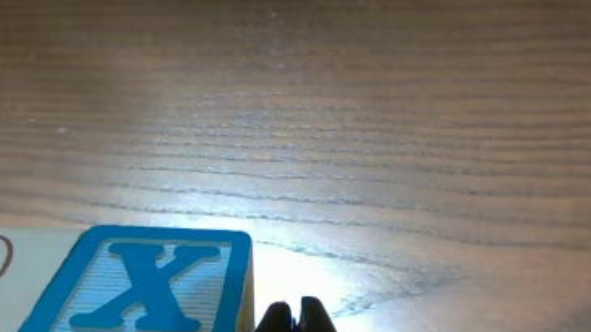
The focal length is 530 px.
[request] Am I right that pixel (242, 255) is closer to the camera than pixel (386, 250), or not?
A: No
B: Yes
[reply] B
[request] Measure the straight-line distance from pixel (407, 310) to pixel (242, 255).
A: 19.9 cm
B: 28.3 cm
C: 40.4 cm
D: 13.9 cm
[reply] D
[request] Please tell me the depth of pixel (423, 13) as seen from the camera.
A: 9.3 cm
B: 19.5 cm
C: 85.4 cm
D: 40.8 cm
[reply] B
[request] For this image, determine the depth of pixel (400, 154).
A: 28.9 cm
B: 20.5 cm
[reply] B
